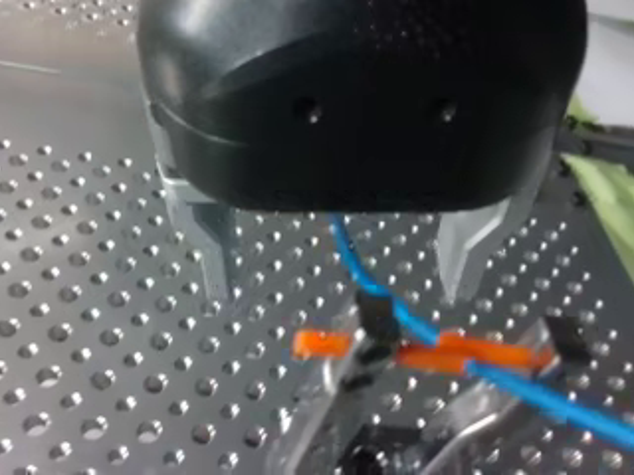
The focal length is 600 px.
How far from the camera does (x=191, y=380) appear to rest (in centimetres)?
24.2

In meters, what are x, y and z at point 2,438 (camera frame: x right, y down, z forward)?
(-0.112, 0.071, 0.209)

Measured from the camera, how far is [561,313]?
1.061 feet

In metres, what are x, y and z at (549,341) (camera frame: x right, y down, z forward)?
(0.030, 0.013, 0.078)

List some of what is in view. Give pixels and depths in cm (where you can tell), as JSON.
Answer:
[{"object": "orange-tabbed fork clip", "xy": [424, 351], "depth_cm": 7.8}, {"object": "blue cable", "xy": [565, 410]}]

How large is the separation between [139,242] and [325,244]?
94 millimetres

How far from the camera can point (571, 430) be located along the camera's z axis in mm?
273

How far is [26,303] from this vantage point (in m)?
0.247

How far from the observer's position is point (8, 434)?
210 mm

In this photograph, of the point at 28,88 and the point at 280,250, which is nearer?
the point at 280,250

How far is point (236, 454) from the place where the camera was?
0.742ft

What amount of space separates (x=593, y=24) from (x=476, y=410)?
62.6 cm

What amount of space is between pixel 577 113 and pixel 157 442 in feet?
1.328

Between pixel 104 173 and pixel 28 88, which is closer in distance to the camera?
pixel 104 173

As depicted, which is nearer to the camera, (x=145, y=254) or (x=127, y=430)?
(x=127, y=430)

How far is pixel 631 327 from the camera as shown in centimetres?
32.9

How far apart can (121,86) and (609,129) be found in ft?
1.180

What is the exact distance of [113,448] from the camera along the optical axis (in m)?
0.216
